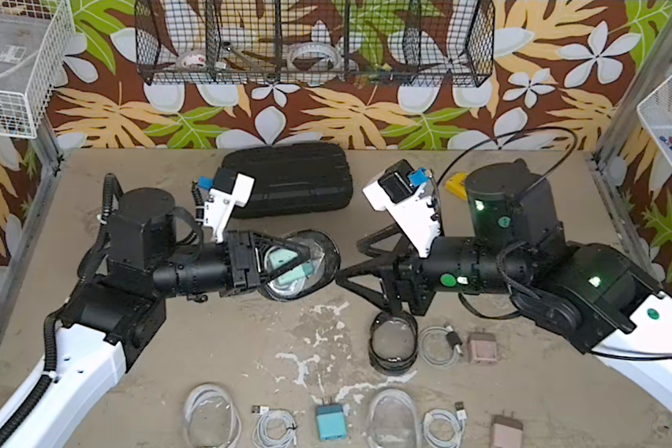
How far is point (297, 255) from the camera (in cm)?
67.8
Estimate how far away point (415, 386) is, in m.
0.917
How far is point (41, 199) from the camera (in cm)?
122.4
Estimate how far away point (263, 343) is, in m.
0.964
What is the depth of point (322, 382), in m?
0.922
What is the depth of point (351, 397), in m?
0.905
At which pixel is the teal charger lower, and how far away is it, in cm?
(331, 420), 86.4 cm
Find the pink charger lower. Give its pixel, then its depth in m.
(507, 431), 0.855 m
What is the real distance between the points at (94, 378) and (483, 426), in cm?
61.5
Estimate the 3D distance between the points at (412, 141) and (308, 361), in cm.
55.3
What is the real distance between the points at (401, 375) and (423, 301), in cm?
38.4
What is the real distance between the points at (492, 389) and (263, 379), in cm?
36.5
